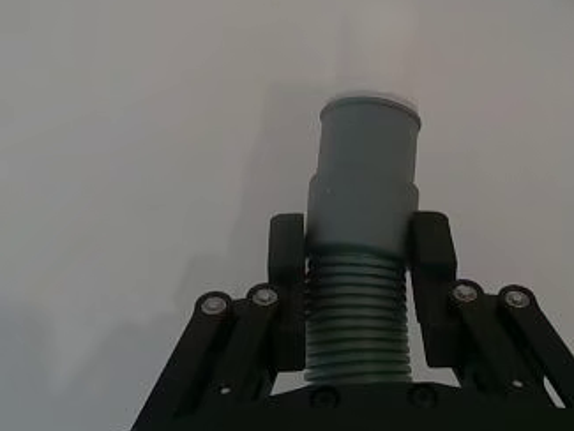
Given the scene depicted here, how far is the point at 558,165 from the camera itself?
0.163m

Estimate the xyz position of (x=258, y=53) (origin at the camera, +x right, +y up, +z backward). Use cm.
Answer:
(-0.7, 4.1, -17.6)

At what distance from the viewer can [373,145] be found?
0.157 meters

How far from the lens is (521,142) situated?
6.48 inches

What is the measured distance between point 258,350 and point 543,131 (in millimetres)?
88

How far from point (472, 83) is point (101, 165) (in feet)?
0.305

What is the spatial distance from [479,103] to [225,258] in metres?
0.072

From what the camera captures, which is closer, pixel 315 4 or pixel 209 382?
pixel 209 382

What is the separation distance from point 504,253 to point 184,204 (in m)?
0.075

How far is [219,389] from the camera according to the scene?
0.122 metres

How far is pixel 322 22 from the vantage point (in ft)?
0.587

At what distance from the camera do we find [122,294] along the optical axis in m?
0.160

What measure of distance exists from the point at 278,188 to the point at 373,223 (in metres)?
0.025

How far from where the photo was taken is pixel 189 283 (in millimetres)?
159

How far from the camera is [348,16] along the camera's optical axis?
0.179 metres

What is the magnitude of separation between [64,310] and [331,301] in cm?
6.0

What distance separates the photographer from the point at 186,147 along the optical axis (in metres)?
0.170

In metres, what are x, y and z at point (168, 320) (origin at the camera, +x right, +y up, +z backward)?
(-0.026, -0.023, -0.157)

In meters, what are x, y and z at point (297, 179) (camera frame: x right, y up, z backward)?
(0.003, 0.009, -0.164)
